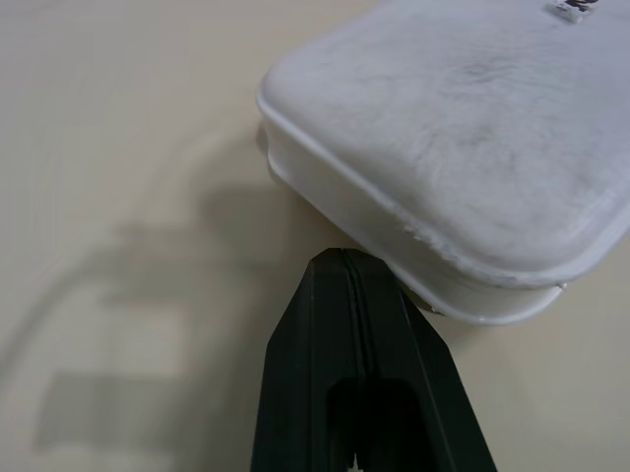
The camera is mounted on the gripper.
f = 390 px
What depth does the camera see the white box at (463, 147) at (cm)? Around 7.4 cm
